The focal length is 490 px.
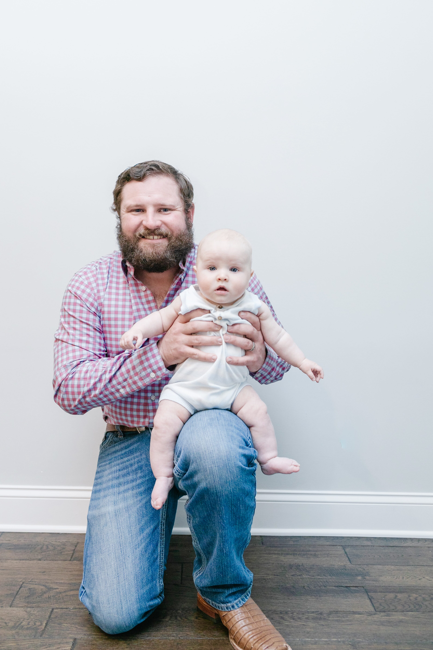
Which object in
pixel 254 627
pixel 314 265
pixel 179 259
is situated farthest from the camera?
pixel 314 265

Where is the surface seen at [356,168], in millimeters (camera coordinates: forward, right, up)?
(1972, 568, 637)

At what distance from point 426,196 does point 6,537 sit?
2.24 meters

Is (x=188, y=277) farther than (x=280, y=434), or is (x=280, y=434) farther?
(x=280, y=434)

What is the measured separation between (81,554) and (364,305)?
4.96ft

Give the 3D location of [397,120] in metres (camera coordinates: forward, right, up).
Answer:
(1.96, 0.73, 0.82)

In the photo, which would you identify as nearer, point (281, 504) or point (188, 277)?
point (188, 277)

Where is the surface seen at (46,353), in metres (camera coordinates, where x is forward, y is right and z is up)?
(2.06, -0.72, -0.12)

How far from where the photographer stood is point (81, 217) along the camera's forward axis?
78.4 inches

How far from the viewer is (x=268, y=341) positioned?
5.05 ft

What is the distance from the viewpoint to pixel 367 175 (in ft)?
6.49

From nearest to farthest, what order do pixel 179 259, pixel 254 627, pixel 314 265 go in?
pixel 254 627
pixel 179 259
pixel 314 265

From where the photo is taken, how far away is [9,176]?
1970 millimetres

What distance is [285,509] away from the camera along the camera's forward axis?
2103 mm

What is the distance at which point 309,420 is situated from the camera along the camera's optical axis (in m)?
2.10

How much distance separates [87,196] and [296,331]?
1031mm

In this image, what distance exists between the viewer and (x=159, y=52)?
1.90 metres

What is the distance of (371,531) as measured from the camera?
2089mm

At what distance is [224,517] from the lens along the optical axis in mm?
1320

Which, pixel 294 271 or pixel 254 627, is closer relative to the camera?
pixel 254 627

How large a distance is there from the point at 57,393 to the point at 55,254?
0.72 metres

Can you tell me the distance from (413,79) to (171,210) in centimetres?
113

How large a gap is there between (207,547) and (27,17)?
2016 mm
